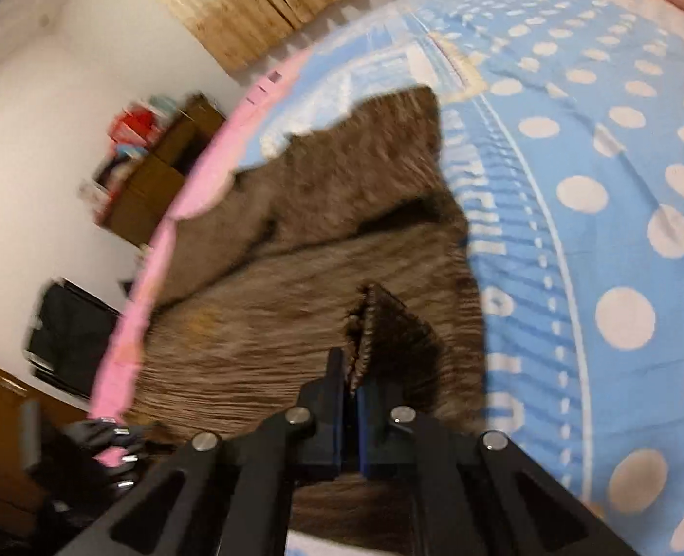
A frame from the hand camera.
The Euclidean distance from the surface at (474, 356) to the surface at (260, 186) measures 11.0 in.
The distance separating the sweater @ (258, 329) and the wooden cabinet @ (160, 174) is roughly 68.0 in.
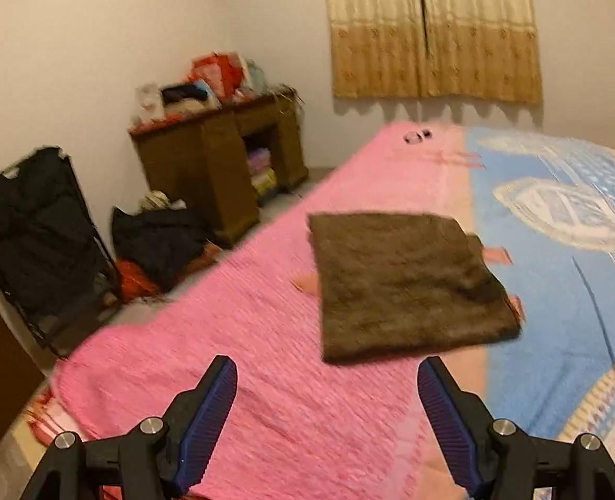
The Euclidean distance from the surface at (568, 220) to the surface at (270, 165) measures 77.5 in.
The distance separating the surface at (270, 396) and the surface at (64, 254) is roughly 52.6 in.
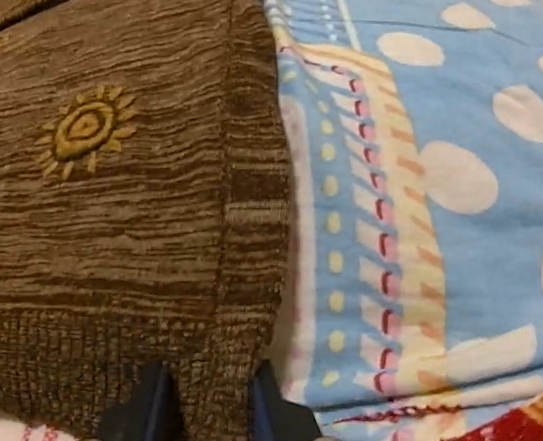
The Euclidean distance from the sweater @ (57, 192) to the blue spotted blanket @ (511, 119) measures 7.2 in.
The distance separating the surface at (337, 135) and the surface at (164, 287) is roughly 3.2 in.
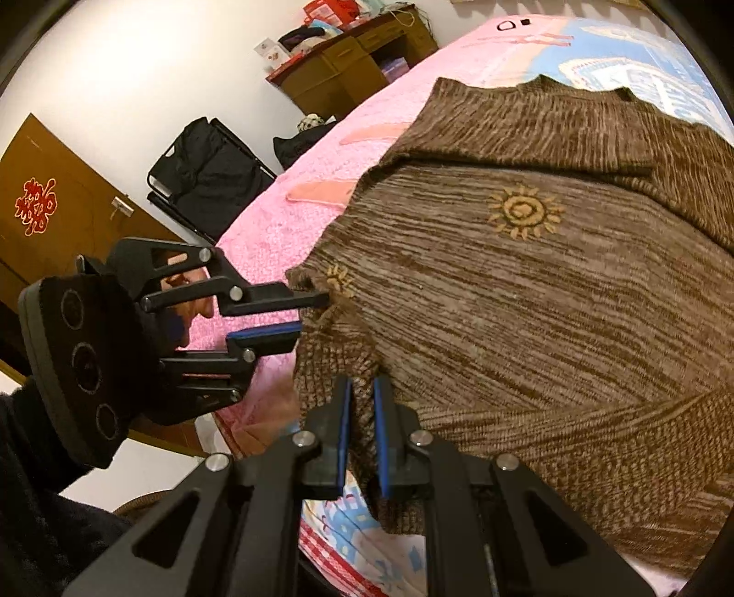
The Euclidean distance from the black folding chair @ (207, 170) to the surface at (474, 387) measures 62.5 in.
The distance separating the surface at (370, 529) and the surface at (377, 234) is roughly 7.8 in.
